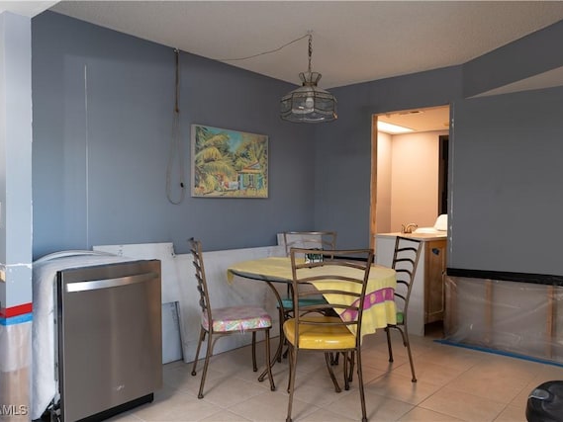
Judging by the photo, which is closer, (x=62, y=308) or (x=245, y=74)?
(x=62, y=308)

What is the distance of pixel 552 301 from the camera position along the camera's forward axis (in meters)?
3.77

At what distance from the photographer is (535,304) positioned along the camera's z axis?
3869 millimetres

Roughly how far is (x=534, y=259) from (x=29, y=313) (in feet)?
12.3

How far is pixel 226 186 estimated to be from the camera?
14.2ft

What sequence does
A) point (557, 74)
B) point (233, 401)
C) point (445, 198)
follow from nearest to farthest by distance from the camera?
point (233, 401) → point (557, 74) → point (445, 198)

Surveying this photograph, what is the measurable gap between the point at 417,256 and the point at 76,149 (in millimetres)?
2590

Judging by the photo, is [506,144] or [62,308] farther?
[506,144]

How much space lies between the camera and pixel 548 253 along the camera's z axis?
3.78 metres

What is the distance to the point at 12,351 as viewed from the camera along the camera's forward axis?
221cm

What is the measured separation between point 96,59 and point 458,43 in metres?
2.88

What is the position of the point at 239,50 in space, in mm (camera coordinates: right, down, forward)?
(-360, -1387, 3931)

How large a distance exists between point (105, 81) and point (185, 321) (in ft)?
6.44

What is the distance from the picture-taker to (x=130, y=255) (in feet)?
11.5

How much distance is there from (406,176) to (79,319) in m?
5.36

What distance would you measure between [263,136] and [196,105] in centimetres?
89

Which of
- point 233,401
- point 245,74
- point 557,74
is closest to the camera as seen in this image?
point 233,401

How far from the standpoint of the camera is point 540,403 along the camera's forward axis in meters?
1.44

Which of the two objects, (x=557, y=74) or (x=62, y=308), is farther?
(x=557, y=74)

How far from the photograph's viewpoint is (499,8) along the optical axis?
3.07m

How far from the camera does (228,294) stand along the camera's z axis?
4.03m

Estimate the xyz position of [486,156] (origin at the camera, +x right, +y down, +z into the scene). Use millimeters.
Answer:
(1854, -493, 4144)

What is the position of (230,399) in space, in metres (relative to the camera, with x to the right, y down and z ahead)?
(-0.33, 1.20, 2.88)
